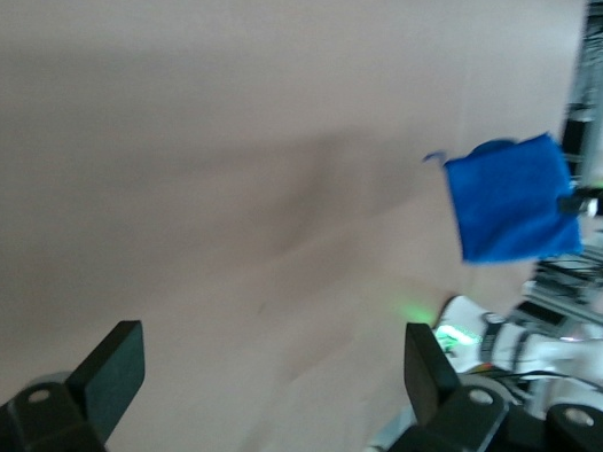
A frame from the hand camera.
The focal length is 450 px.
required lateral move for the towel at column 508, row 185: Right
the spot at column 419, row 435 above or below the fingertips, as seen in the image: Below
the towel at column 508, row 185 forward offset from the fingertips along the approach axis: 35 centimeters
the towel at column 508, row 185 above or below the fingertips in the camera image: Above
